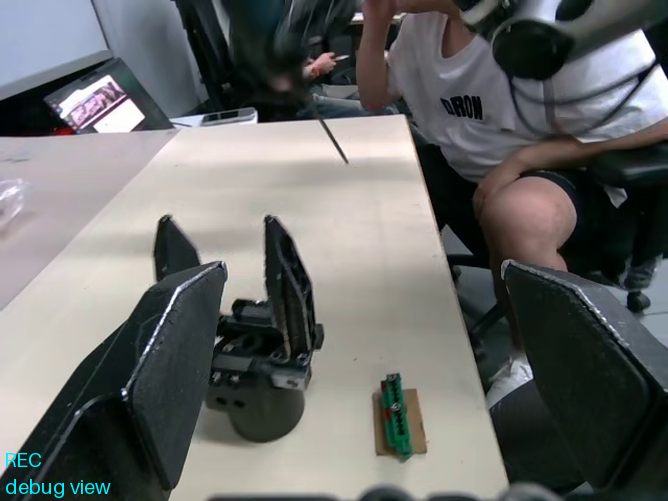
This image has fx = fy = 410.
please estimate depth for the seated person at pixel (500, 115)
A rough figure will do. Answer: 81 centimeters
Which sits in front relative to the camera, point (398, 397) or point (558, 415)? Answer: point (558, 415)
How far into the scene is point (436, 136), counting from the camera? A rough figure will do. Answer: 91 centimeters
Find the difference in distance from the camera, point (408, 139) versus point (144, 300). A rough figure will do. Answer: 74 centimeters
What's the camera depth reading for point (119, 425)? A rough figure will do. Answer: 6 centimeters
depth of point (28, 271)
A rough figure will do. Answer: 40 centimeters
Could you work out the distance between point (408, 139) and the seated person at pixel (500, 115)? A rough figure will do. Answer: 19 centimeters
